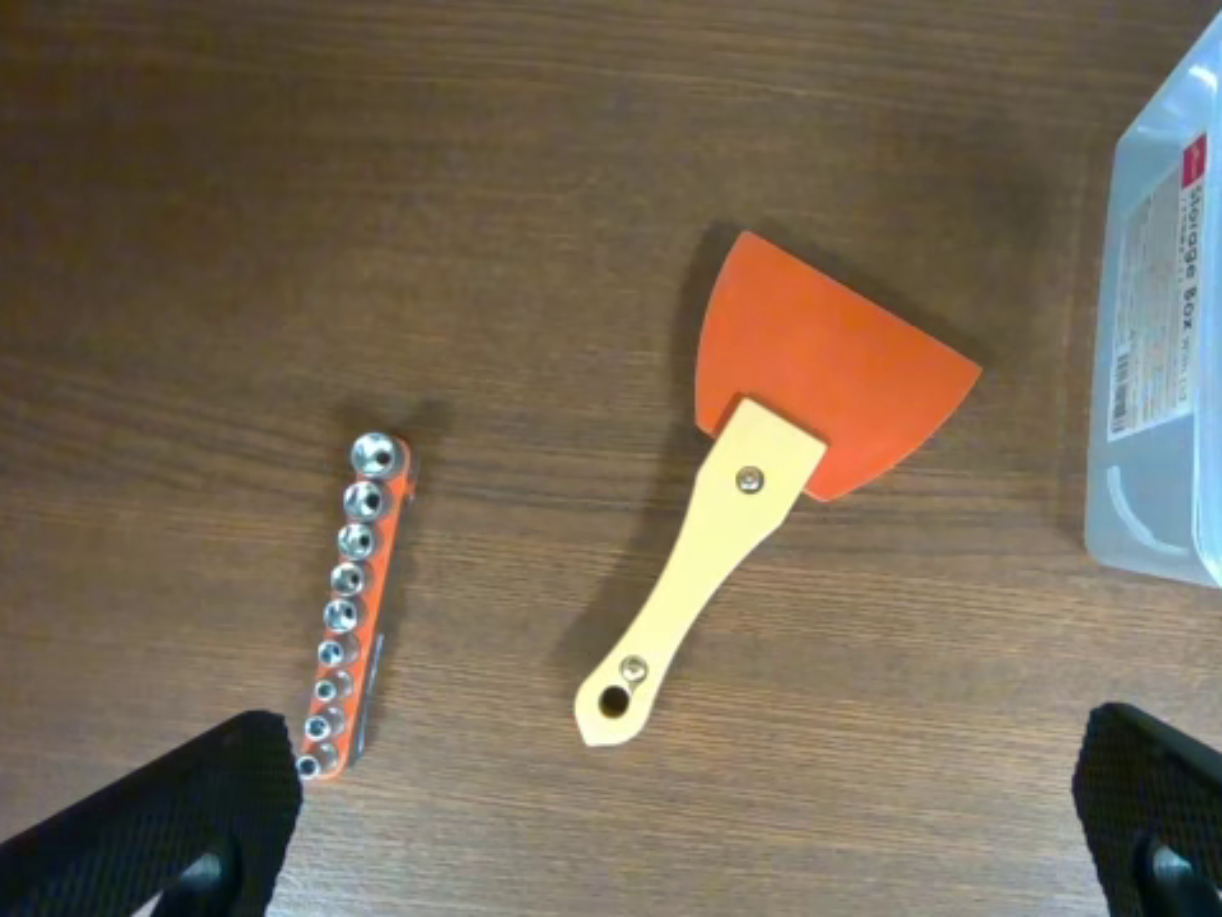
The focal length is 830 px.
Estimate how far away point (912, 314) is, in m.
0.306
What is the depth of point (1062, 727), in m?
0.286
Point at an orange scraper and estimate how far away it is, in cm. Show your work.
Location: (828, 385)
Edge pixels: (599, 745), (864, 298)
Apparent size = √((864 - 599)² + (745 - 298)²) = 520 px
True size ≈ 18.0 cm
Distance = focal length × true size / apparent size = 830 × 18.0 / 520 = 28.7 cm
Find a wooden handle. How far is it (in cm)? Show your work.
Location: (759, 462)
Edge pixels: (589, 742), (785, 423)
Apparent size = √((785 - 589)² + (742 - 423)²) = 374 px
True size ≈ 12.7 cm
Distance = focal length × true size / apparent size = 830 × 12.7 / 374 = 28.2 cm
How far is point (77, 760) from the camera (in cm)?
29.7
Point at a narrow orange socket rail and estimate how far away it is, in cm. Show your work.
Location: (380, 457)
Edge pixels: (327, 777), (389, 436)
Apparent size = √((389 - 327)² + (777 - 436)²) = 347 px
True size ≈ 11.9 cm
Distance = focal length × true size / apparent size = 830 × 11.9 / 347 = 28.5 cm
